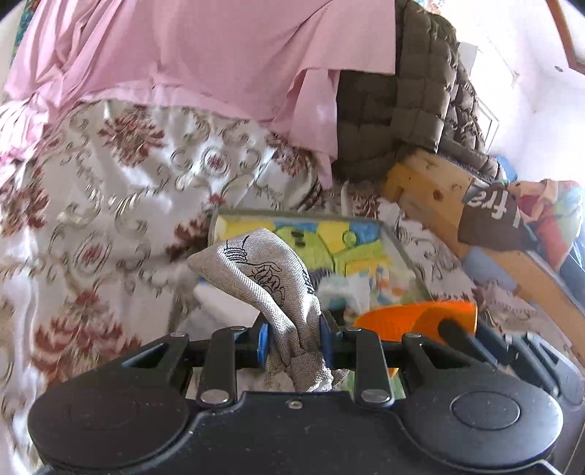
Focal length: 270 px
Next, the distance between the limp grey cloth @ [261, 270] and the floral bed @ [91, 190]. Reply in plain English. Answer: The distance is about 41.9 cm.
What's the camera's distance to the limp grey cloth @ [261, 270]? Reply in plain English. Answer: The depth is 13.1 cm.
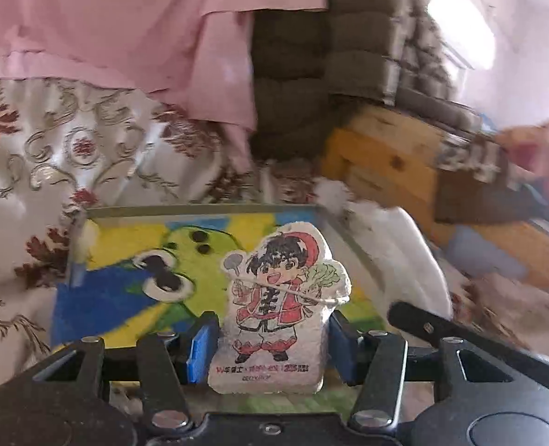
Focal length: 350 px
Next, the distance between the cartoon boy @ [275, 311] and the surface at [29, 85]. Reply in plain English. Answer: The distance is about 57.8 cm.
What's the camera's distance to the cartoon boy @ [275, 311]? Reply in plain English. Answer: The depth is 13.8 cm.
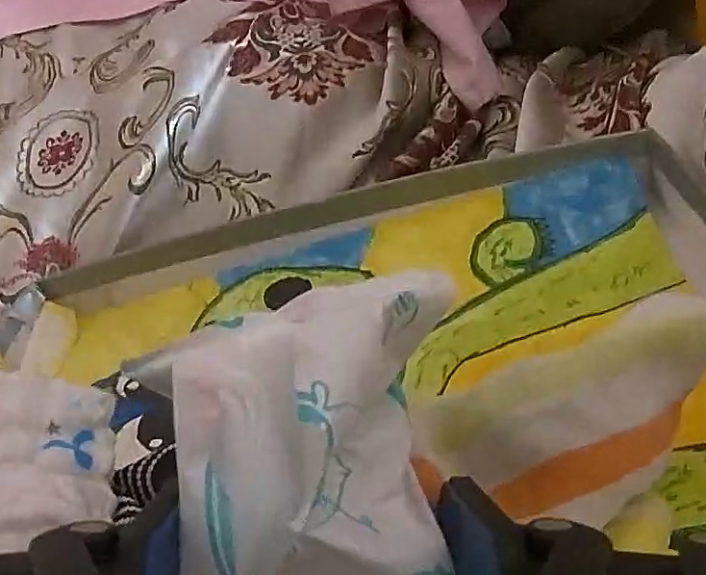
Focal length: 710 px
Next, the distance between the surface at [511, 117] and the surface at [17, 107]. Reply in plain English. Answer: The distance is about 36.8 cm.
What's the camera's distance to the surface at [17, 107]? Reply in plain English. Answer: The depth is 49.6 cm.
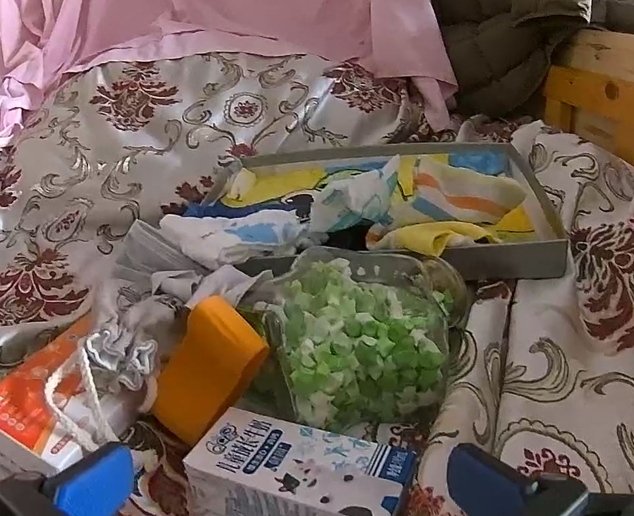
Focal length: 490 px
Next, the distance between the orange block @ [211, 368] and the grey tray @ [517, 258]. Reply in plain English. Answer: The distance is about 25.5 cm.
What's the camera's distance to the small blue-and-white carton @ [300, 482]? Reply in plain English. Answer: The depth is 21.8 cm.
